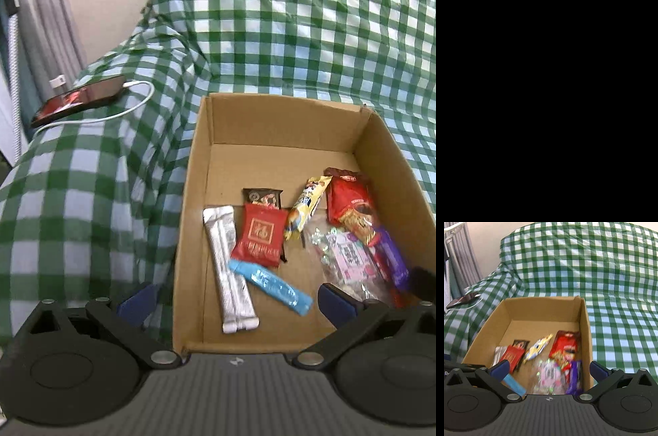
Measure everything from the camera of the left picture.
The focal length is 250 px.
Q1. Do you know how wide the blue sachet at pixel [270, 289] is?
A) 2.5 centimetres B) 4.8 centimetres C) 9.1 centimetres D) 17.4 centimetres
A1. A

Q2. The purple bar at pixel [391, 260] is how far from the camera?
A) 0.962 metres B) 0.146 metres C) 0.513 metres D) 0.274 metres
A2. D

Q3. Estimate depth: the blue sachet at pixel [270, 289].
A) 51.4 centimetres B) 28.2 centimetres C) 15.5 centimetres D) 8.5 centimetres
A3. B

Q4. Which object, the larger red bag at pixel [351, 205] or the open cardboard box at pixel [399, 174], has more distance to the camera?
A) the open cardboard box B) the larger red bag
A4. B

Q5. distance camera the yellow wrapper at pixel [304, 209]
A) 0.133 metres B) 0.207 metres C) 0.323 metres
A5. C

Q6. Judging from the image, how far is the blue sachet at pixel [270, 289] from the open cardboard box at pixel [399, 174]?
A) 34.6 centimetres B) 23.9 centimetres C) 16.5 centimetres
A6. B

